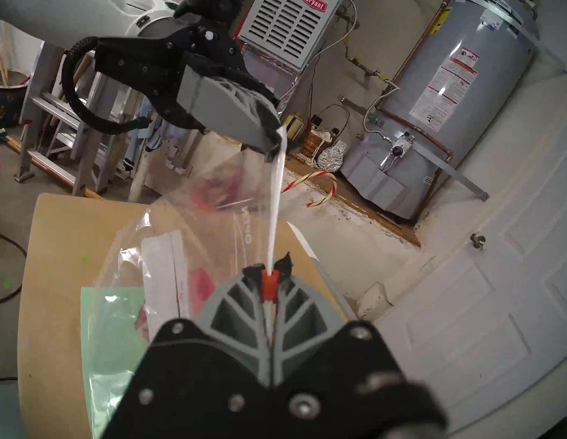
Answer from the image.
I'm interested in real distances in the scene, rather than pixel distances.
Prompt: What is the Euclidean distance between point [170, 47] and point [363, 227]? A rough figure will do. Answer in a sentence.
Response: From point [170, 47] to point [363, 227] it is 156cm.

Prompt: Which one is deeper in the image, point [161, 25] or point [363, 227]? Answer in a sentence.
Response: Depth comparison of point [363, 227] and point [161, 25]: the farther is point [363, 227].

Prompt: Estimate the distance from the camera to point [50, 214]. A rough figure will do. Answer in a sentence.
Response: The camera depth at point [50, 214] is 30cm.

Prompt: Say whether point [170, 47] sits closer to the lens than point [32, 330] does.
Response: Yes.

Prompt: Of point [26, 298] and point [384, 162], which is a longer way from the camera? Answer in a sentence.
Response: Of point [26, 298] and point [384, 162], the camera is farther from point [384, 162].

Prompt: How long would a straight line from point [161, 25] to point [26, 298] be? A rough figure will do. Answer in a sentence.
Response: The vector from point [161, 25] to point [26, 298] has a length of 30cm.

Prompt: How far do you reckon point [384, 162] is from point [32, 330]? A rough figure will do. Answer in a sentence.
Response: The distance separating point [384, 162] and point [32, 330] is roughly 163cm.

